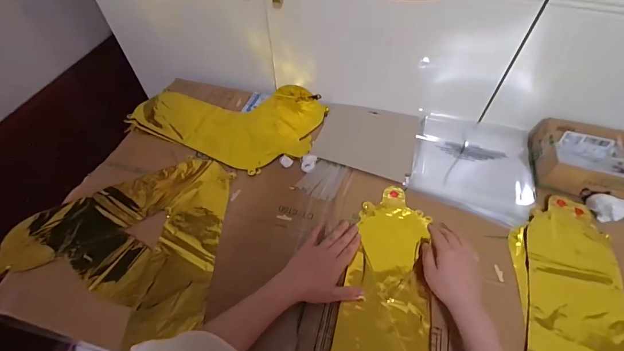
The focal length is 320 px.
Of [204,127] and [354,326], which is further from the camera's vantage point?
[204,127]

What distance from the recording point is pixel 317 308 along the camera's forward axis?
1.624ft

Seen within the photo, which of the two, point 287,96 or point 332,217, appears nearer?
point 332,217

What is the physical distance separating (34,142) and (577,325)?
1214 mm

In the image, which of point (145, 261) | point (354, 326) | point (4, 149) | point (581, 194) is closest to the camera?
point (354, 326)

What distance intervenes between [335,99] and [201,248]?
439 mm

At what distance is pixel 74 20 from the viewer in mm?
1056

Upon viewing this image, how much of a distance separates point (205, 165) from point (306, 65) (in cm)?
30.6

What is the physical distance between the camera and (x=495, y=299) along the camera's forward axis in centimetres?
50.1

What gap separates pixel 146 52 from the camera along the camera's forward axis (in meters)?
0.968

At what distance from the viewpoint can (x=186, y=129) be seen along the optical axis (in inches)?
28.12

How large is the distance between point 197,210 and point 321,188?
0.757ft

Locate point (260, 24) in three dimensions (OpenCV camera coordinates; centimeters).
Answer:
(-10.5, -30.6, 66.0)

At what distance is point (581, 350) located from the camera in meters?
0.457

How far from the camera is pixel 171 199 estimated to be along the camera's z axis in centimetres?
60.7

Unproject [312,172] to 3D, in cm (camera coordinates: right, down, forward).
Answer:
(0.2, -0.6, 63.8)

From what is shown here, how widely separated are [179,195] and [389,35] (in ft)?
1.662

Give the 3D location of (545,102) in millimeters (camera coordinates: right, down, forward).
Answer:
(466, -145, 647)

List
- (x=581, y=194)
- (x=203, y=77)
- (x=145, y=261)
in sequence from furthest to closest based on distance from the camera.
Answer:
(x=203, y=77)
(x=581, y=194)
(x=145, y=261)

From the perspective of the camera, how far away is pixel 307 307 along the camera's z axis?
0.496 meters

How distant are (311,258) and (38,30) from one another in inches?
41.95

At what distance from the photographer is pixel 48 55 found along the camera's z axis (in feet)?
3.332

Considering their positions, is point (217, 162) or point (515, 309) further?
point (217, 162)
